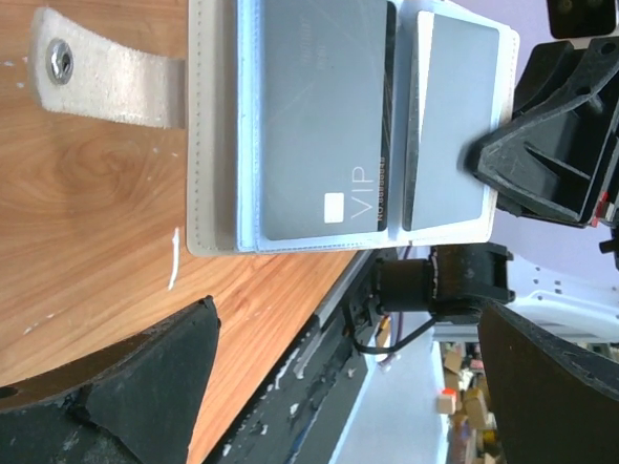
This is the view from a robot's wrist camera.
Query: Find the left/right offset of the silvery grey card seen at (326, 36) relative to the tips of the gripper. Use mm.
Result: 7 millimeters left.
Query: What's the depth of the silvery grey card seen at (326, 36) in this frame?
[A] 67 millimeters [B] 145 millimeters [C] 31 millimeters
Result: B
